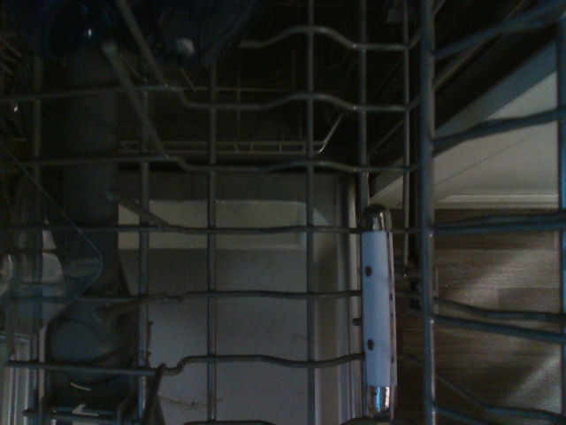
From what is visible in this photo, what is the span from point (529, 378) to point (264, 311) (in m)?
0.510

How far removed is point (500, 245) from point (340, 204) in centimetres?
37.3

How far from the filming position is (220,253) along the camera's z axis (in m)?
0.587

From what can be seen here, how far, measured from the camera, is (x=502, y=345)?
0.851 metres

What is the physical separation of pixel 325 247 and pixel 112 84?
0.379 meters

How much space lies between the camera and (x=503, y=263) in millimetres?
845

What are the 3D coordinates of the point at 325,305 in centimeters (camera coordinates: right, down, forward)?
(4.6, 11.0, 59.9)

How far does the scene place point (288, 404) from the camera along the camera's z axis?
23.14 inches

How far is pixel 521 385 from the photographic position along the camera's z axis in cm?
85.1

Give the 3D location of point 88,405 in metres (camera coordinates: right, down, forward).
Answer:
(-0.090, 0.091, 0.249)

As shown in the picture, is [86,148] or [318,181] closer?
[86,148]

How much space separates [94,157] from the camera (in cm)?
24.6

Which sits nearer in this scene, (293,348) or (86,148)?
(86,148)

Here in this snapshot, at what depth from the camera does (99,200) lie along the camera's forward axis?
251mm

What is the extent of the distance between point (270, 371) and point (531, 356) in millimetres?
491

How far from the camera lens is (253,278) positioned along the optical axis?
586 millimetres

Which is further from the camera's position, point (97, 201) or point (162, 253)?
point (162, 253)

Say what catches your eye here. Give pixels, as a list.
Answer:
- spoon (378,320)
